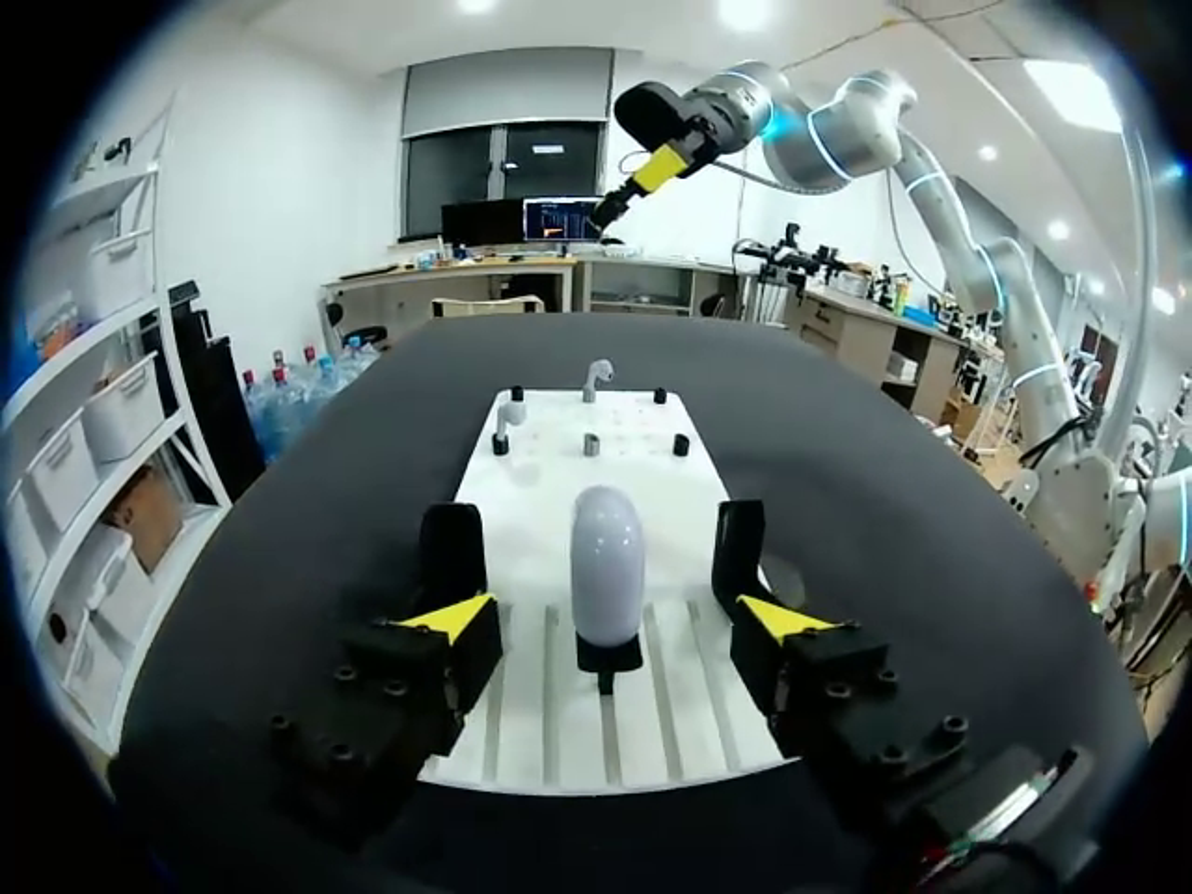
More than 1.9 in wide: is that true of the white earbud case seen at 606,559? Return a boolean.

False

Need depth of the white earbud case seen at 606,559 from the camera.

Approximately 0.116 m.

